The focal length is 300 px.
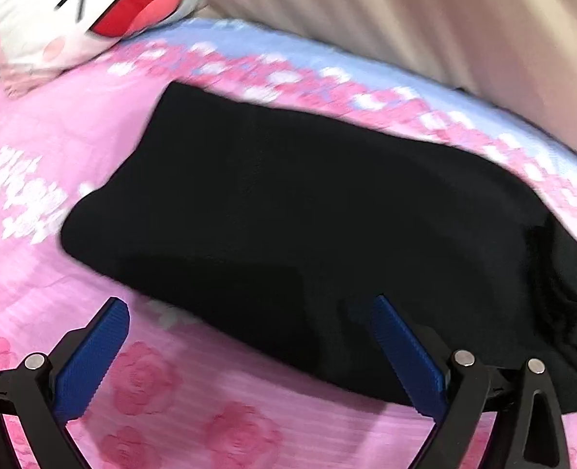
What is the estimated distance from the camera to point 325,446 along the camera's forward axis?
111mm

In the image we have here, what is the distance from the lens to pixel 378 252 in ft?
0.581

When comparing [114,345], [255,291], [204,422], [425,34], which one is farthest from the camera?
[425,34]

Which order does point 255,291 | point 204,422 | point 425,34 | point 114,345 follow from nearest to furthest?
1. point 114,345
2. point 204,422
3. point 255,291
4. point 425,34

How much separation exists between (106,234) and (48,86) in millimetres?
319

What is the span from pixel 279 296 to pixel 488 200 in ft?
0.703

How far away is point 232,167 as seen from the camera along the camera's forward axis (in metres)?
0.188

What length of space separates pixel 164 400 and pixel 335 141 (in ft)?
0.688

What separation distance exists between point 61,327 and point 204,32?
0.474m

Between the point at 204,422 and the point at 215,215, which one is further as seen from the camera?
the point at 215,215

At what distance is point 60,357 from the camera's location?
62 millimetres

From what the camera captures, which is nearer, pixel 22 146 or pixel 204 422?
pixel 204 422

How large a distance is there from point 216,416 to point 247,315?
53mm

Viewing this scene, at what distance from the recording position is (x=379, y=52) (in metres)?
0.396

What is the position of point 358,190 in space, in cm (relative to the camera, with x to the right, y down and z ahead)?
(5.0, -3.0, 20.3)

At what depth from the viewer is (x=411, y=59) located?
1.271ft

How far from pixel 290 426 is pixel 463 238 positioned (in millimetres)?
175

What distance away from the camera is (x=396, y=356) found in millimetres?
93

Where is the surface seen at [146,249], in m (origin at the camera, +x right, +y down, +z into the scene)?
(-0.074, 0.009, 0.143)

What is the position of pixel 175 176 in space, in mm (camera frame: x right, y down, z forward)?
(-71, -36, 176)

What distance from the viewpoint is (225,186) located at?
0.588ft

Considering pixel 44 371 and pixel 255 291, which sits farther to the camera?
pixel 255 291

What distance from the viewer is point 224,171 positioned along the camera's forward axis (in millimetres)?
186
